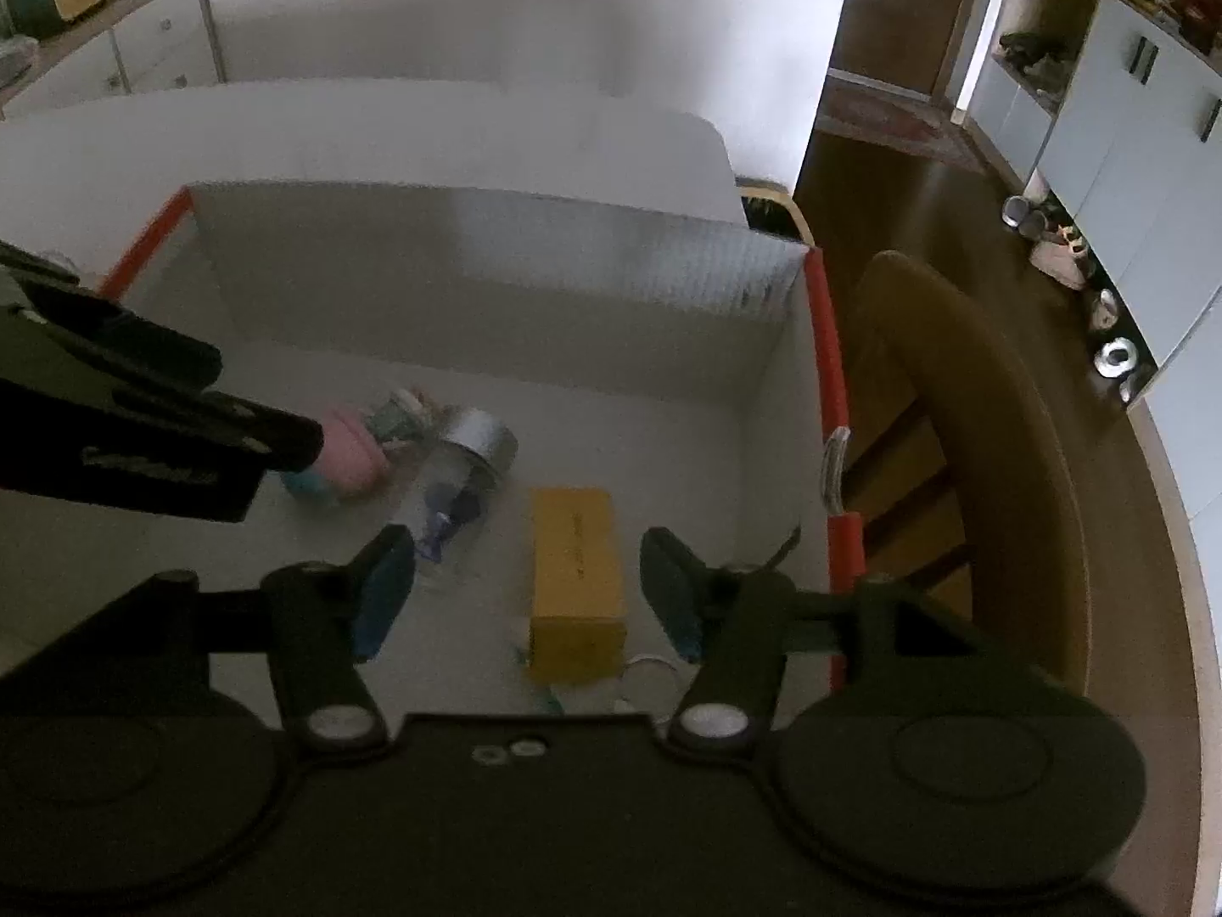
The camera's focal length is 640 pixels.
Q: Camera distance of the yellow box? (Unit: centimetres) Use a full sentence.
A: The distance between the lens and the yellow box is 18.9 cm.
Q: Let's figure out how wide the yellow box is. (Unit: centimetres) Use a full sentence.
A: The yellow box is approximately 2.8 cm in width.
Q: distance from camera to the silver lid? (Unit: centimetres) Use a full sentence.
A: The estimated depth of the silver lid from the camera is 25.1 cm.
